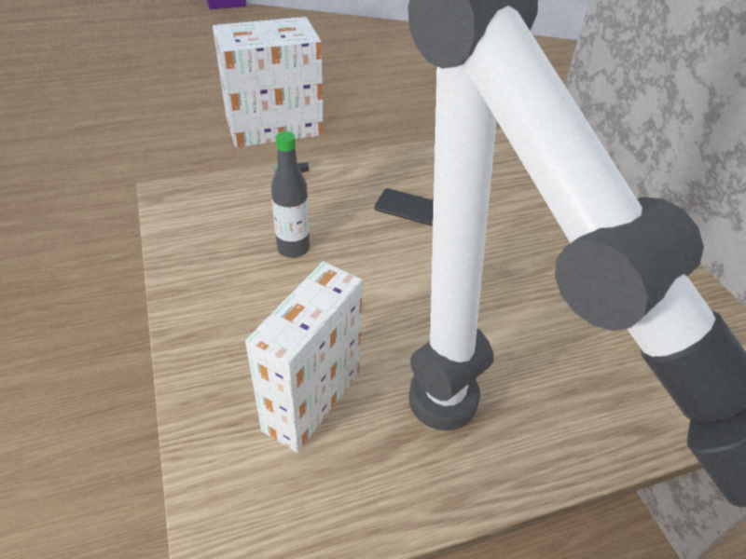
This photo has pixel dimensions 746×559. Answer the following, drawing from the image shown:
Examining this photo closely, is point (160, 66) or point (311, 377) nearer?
point (311, 377)

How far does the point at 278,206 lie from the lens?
990mm

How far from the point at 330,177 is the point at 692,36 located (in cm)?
70.2

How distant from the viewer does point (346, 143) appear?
2.435 m

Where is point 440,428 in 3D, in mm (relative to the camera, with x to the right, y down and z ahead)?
(94, 206, 828)

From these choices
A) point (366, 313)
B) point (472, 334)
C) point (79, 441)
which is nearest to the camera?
point (472, 334)

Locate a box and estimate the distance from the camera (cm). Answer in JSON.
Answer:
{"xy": [307, 354], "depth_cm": 69.5}

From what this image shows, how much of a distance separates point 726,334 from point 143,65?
2933 mm

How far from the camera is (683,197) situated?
3.650 feet

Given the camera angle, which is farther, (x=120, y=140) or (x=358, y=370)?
(x=120, y=140)

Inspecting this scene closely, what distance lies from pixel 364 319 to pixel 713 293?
61.9 centimetres

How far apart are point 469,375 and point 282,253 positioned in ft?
1.471

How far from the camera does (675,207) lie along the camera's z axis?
1.489 ft

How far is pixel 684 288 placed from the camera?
442 millimetres

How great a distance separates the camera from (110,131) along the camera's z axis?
2.422 m

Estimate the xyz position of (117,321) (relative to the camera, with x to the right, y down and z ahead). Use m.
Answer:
(-0.742, 0.123, 1.731)

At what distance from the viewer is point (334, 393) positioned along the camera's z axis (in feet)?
2.747

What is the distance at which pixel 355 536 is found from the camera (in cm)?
72.9
